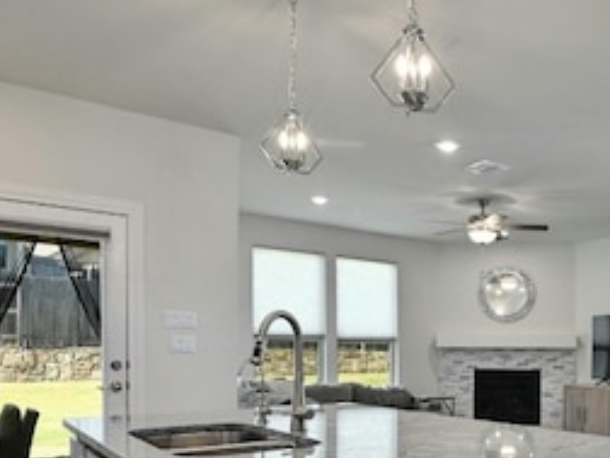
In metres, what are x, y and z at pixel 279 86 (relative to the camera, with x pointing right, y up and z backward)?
(-0.08, 0.77, -3.93)

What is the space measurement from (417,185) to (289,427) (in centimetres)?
389

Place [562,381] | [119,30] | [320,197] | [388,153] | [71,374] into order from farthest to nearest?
[562,381]
[320,197]
[388,153]
[71,374]
[119,30]

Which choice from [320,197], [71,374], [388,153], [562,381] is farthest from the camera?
[562,381]

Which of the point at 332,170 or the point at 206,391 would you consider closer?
the point at 206,391

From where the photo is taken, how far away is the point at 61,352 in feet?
13.9

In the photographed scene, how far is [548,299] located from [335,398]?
3.53 meters

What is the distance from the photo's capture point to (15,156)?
14.1 feet

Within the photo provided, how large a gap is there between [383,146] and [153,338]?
6.77 ft

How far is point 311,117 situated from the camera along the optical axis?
4.42 metres

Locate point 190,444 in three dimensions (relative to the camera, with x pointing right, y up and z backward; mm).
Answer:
(-376, -746, -2258)

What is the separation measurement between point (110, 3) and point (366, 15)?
1097 millimetres

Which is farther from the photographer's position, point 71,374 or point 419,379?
point 419,379

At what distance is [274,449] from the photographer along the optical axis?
184cm

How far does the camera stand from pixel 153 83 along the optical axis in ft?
13.4

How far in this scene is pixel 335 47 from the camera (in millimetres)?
3415

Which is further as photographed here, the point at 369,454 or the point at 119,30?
the point at 119,30

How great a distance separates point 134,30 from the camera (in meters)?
3.50

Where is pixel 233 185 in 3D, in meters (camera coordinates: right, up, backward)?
(-0.43, 0.26, -4.82)

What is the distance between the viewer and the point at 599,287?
7.51 meters

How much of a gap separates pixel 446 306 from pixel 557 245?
1.73 metres

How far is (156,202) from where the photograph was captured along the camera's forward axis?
453 cm

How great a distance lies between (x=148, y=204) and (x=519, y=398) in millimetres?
5392
